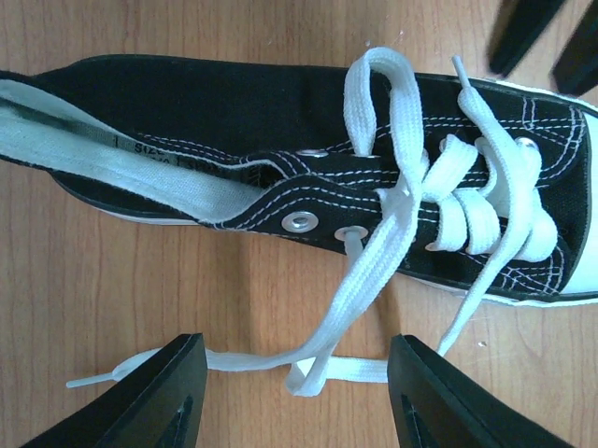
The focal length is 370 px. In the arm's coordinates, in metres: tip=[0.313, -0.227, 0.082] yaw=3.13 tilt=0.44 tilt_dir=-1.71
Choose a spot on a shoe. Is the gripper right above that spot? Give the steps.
Shoe: at (453, 182)
Spot straight below the gripper: (295, 342)
Gap right in the picture ≈ 0.046 m
Gap up in the picture ≈ 0.047 m
Picture right, in the arm's axes = (cos(yaw), sin(yaw)) = (cos(3.13), sin(3.13)) = (-1.000, 0.012)
Picture up, in the arm's axes = (-sin(yaw), cos(yaw)) = (-0.012, -1.000)
Move = gap right * picture right + gap up * picture up = 0.046 * (-1.000, 0.012) + 0.047 * (-0.012, -1.000) = (-0.047, -0.046) m
New position = tip + move = (0.313, -0.227) + (-0.047, -0.046) = (0.266, -0.273) m
Distance to move = sqrt((-0.047)^2 + (-0.046)^2) = 0.066 m
Lined up (within 0.02 m)? 0.066 >= 0.02, so no
